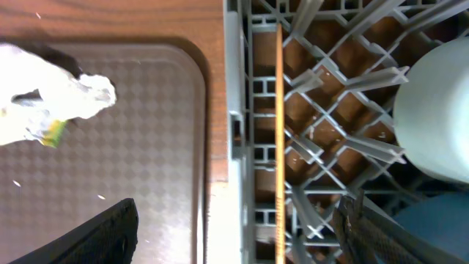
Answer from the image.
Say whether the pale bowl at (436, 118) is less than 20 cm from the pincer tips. yes
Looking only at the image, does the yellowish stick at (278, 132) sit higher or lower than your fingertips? higher
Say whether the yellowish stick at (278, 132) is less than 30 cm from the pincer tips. yes
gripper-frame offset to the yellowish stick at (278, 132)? 4.2 cm right, then 2.2 cm down, then 12.9 cm forward
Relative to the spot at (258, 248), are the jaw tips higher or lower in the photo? higher
